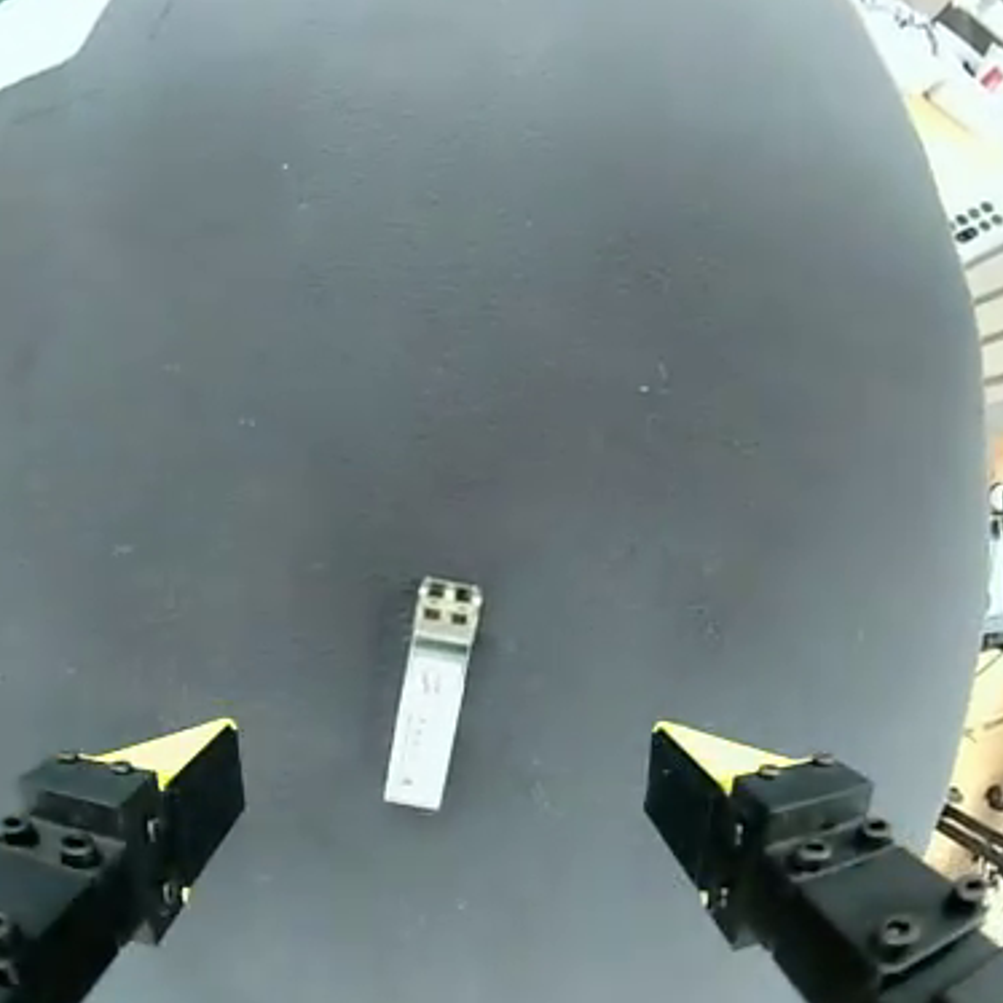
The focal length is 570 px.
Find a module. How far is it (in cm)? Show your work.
Location: (433, 693)
Opposite edges: (399, 688), (463, 699)
Span in pixels = √((463 - 399)² + (699 - 688)²) = 65 px
Physical span ≈ 1.4 cm
Depth = focal length × physical span / span in pixels = 570 × 1.4 / 65 = 12.3 cm
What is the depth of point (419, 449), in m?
0.13
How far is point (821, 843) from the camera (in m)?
0.06
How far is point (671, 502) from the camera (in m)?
0.13
